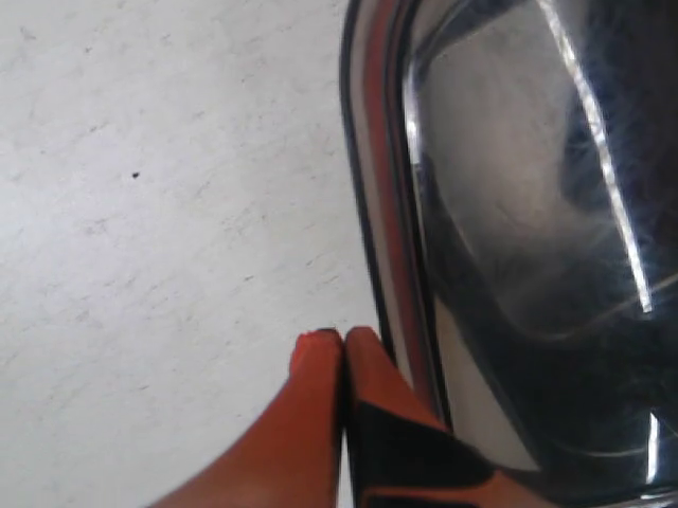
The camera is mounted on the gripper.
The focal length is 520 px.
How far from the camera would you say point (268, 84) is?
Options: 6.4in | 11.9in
6.4in

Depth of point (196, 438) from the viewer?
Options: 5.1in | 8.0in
8.0in

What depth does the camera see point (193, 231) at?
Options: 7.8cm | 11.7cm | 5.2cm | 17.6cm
17.6cm

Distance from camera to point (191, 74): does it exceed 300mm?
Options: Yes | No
No

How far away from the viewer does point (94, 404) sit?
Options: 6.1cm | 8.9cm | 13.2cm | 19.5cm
19.5cm

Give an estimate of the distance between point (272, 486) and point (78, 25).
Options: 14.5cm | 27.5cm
14.5cm

